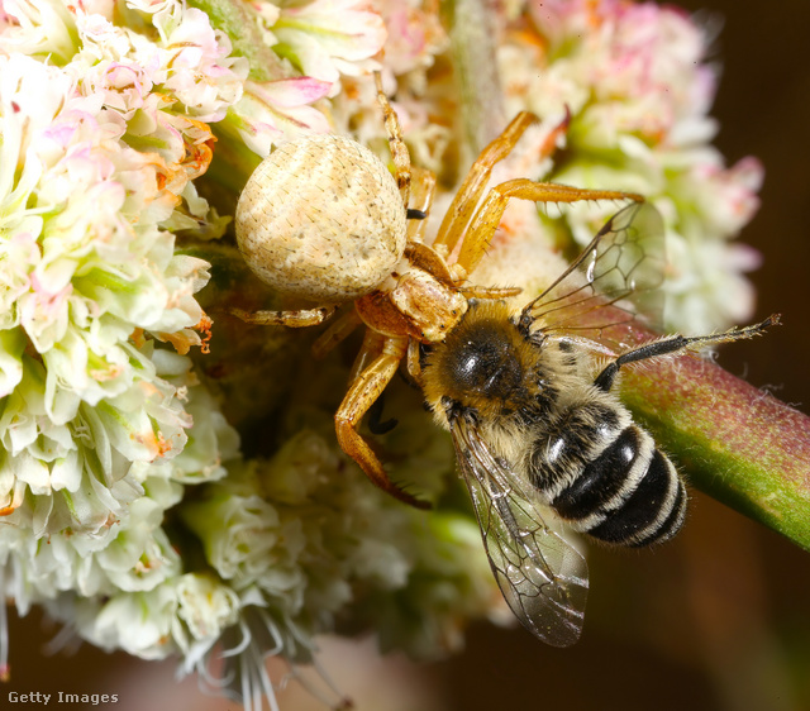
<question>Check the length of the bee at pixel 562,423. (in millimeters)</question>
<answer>14</answer>
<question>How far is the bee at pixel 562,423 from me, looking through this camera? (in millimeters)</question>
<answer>51</answer>
